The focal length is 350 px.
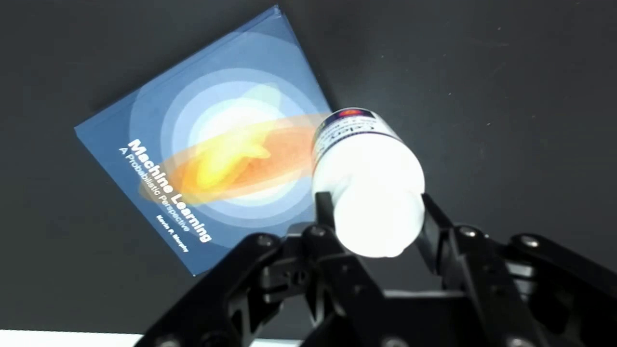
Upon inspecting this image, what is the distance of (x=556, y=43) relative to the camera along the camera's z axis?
345mm

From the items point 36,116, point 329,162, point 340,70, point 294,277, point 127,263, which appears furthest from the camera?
point 127,263

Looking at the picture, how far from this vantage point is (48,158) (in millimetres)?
412

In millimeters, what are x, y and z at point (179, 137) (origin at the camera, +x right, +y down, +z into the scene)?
(-130, -38, 352)

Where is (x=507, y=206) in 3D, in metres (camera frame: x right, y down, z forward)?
(0.236, 0.037, 0.424)

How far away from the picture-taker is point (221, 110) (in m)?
0.338

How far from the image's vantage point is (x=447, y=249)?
0.126 m

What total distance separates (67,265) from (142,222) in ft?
0.453

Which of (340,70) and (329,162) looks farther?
(340,70)

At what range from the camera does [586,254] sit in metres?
0.452

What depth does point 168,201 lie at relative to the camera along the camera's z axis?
1.258ft

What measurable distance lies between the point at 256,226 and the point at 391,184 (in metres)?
0.262

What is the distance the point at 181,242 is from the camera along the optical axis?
0.407m

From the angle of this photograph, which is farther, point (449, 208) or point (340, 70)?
point (449, 208)

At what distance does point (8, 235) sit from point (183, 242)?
0.830 ft

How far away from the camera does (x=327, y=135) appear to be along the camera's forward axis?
20.6 centimetres

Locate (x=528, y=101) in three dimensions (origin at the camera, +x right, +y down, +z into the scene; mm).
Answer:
(228, -77, 370)

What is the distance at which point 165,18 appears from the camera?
0.344 m

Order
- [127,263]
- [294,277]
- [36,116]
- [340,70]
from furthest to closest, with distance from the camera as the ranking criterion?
1. [127,263]
2. [36,116]
3. [340,70]
4. [294,277]

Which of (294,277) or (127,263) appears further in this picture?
(127,263)

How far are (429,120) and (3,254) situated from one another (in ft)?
1.876

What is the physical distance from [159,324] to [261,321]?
1.54 inches

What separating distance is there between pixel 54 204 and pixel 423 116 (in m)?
0.453
